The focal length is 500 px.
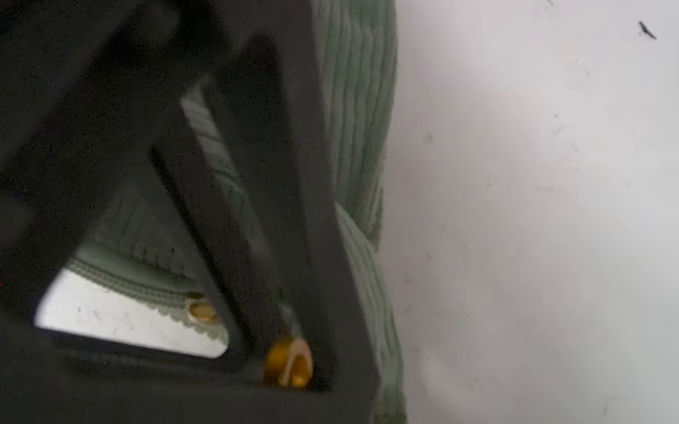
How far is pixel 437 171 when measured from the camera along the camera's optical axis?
0.660 ft

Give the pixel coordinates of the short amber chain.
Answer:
(289, 358)

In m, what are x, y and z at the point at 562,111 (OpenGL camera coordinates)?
(0.092, 0.039, -0.229)

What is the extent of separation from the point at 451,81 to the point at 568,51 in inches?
2.43

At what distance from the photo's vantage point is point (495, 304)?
19.8 centimetres

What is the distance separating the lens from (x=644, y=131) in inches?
9.58

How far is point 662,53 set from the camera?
25.7 cm

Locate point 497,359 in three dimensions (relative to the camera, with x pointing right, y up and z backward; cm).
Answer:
(5.8, -5.2, -19.4)

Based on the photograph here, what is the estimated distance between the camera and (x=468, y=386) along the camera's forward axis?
18.7cm

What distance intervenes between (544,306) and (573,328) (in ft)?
0.048

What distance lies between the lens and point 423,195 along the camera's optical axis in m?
0.197

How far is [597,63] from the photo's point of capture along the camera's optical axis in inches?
9.51

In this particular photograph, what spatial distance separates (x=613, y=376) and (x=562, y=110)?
0.338 feet

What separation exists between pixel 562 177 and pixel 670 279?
0.063 meters

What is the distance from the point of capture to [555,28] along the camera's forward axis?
0.237 m
